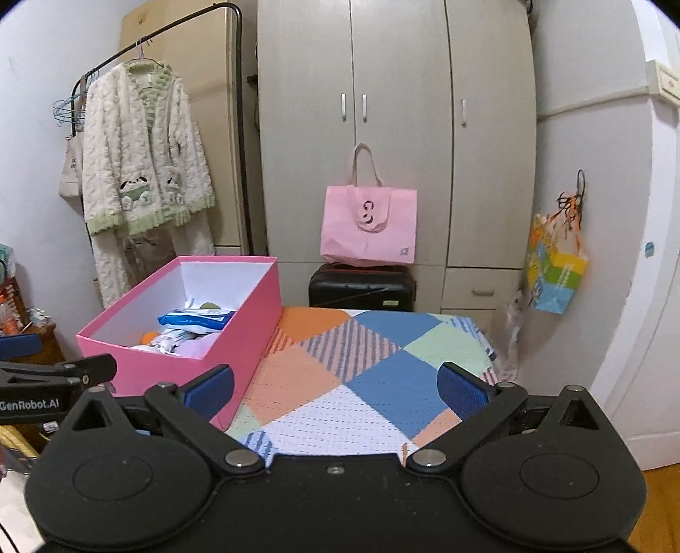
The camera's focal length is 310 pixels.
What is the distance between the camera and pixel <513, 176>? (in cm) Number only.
99.5
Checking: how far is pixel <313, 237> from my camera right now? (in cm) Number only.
120.2
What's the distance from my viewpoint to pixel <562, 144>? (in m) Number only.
0.775
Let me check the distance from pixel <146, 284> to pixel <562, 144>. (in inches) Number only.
48.5
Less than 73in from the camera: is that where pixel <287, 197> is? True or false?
true
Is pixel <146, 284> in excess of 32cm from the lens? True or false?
true
